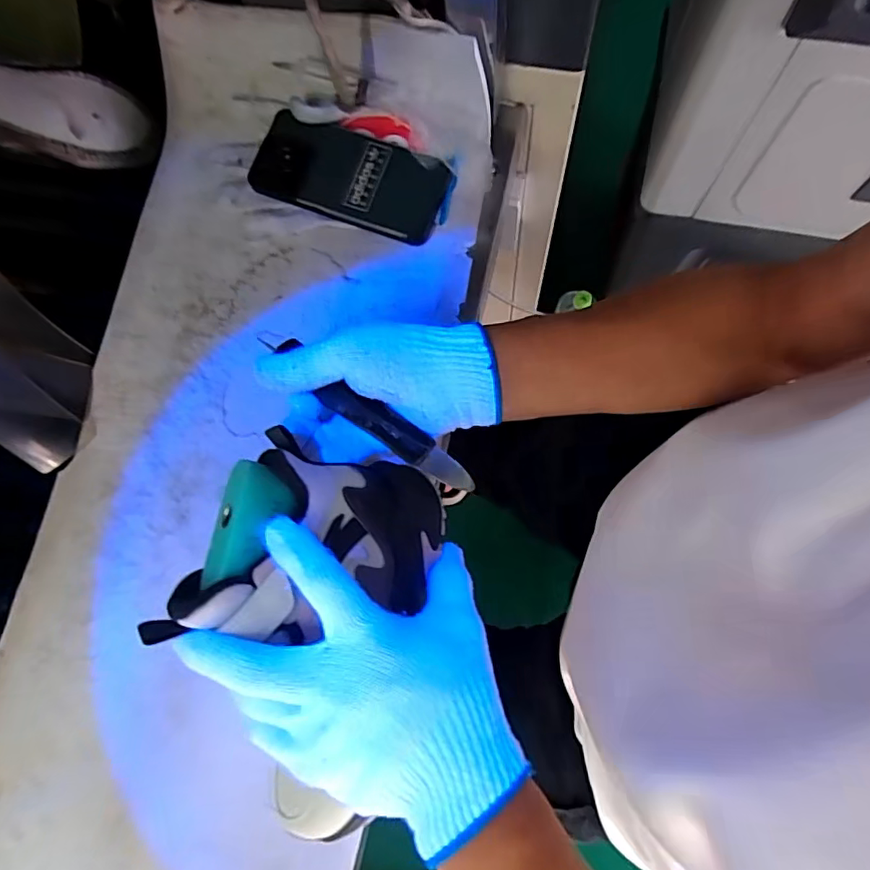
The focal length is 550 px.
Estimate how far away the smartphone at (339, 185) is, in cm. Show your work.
Edge pixels: (259, 145), (447, 208)
Actual size across the line of sight: about 16.9 cm
Size in pixels = sqrt((447 - 259)^2 + (208 - 145)^2) = 198 px
Depth = focal length * actual size / size in pixels = 550 * 16.9 / 198 = 46.9 cm
